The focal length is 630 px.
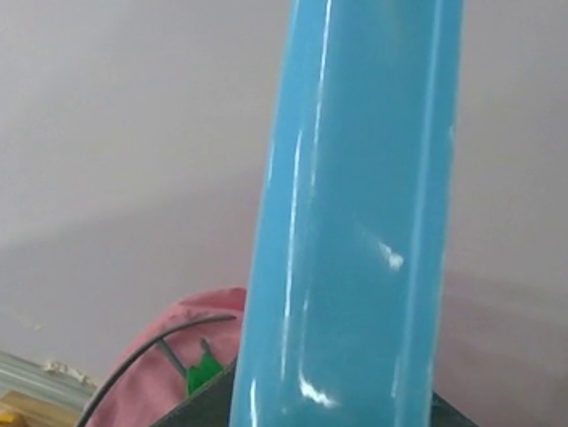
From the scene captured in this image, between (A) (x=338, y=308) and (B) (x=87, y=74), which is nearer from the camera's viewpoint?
(A) (x=338, y=308)

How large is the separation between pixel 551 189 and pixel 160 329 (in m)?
0.419

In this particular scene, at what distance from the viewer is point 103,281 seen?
2.487 feet

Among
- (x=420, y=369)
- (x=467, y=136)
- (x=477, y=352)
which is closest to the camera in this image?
(x=420, y=369)

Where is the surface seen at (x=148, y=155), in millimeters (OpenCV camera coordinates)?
(-145, -62, 696)

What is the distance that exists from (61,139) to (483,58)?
0.455 metres

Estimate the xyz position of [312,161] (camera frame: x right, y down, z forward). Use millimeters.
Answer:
(3, -6, 71)

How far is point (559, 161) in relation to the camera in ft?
2.072

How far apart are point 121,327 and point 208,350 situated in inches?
9.49

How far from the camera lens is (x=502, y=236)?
668 millimetres

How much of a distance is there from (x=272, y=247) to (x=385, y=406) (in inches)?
0.83

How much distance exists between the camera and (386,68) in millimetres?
74

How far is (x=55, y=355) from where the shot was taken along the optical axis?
0.808m

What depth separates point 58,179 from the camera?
0.726 meters

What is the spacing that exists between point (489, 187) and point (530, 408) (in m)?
0.284

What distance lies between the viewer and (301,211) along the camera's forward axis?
70mm

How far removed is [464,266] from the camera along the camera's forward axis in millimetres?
687

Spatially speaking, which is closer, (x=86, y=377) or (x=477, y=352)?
(x=477, y=352)

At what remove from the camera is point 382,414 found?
6.3cm

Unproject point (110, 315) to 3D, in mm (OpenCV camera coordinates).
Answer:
(-210, 124, 772)

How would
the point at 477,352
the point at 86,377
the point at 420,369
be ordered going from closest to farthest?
the point at 420,369 → the point at 477,352 → the point at 86,377

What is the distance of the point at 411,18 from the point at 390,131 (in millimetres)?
15

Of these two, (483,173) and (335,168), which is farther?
(483,173)
